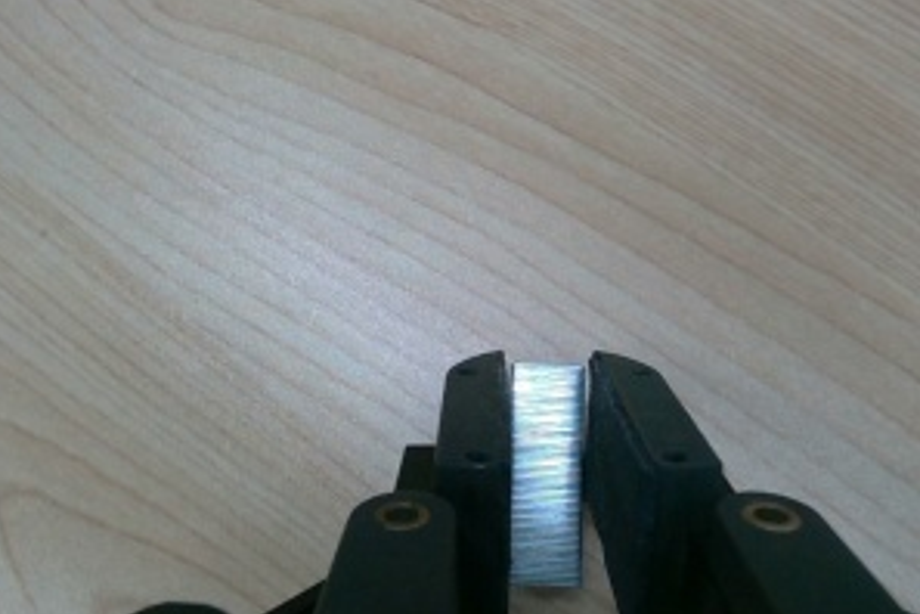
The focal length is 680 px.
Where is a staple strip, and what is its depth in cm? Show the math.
Pixel: (549, 472)
Edge pixels: (549, 364), (549, 587)
Size in the image = 587 - 364 = 223 px
Actual size: about 3.2 cm
Depth = focal length * actual size / size in the image = 680 * 3.2 / 223 = 9.8 cm
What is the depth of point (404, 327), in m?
0.12
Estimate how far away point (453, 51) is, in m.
0.14
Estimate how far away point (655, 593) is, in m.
0.08
